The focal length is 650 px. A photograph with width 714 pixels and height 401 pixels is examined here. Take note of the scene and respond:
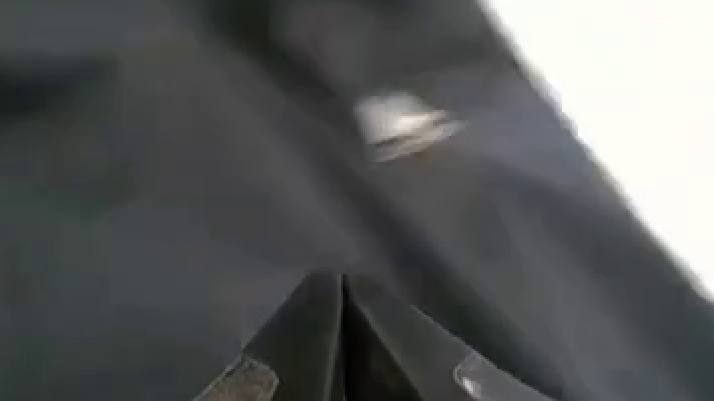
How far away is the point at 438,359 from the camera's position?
0.07 metres

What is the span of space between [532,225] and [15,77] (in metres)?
0.17

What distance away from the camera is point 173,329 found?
0.541ft

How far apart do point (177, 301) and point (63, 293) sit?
3.0 centimetres

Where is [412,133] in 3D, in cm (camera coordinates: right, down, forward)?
(1.8, -2.3, 22.3)

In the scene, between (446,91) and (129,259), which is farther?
(446,91)

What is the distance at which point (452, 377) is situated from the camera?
0.231 ft

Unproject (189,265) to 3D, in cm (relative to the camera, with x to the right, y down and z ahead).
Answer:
(-4.7, 1.8, 17.6)

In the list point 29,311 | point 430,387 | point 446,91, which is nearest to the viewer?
point 430,387

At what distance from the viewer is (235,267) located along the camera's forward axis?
180mm

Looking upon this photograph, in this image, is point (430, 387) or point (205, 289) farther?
point (205, 289)

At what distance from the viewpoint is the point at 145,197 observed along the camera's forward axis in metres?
0.18

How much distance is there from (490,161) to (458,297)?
0.06 metres

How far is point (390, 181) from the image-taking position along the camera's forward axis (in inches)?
8.15

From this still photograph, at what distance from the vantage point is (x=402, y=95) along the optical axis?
232mm

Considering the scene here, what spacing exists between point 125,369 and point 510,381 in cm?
11.5

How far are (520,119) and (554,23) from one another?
0.259 feet

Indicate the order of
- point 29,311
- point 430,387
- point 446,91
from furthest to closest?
point 446,91, point 29,311, point 430,387

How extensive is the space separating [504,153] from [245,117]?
91mm

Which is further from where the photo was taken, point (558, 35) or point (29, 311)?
point (558, 35)

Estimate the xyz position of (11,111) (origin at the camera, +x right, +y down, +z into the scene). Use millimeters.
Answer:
(-104, -27, 183)

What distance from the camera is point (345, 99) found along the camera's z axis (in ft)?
0.72

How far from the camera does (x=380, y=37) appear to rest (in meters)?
0.24
